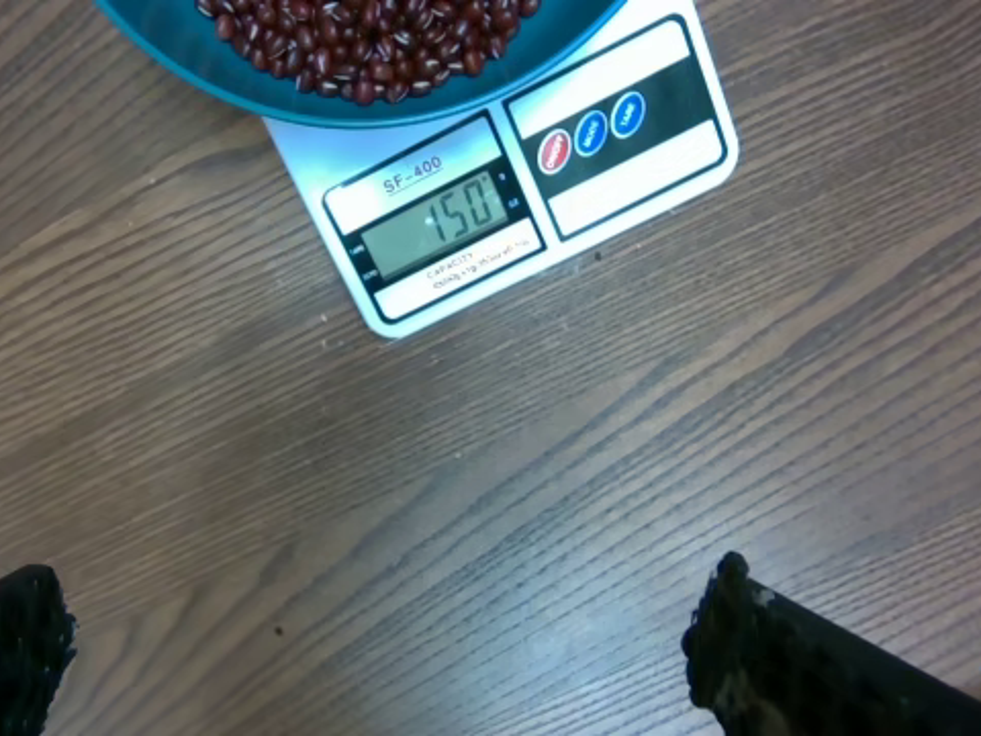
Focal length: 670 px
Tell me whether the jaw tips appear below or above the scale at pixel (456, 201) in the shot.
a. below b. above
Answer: a
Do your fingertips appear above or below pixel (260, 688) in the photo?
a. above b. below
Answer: a
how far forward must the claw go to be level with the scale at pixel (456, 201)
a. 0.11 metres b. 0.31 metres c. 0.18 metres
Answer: c
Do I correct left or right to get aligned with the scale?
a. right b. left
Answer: a
